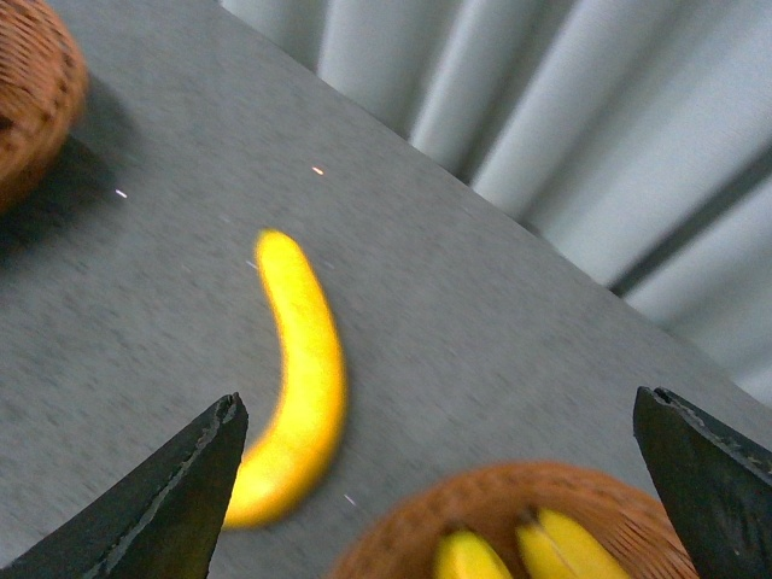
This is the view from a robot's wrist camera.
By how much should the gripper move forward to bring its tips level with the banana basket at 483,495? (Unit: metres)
0.072 metres
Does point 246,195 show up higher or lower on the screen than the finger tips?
higher
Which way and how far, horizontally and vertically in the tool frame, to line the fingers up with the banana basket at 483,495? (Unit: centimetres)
3.7 centimetres to the right, then 12.4 centimetres down
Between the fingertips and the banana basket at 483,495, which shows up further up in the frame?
the fingertips
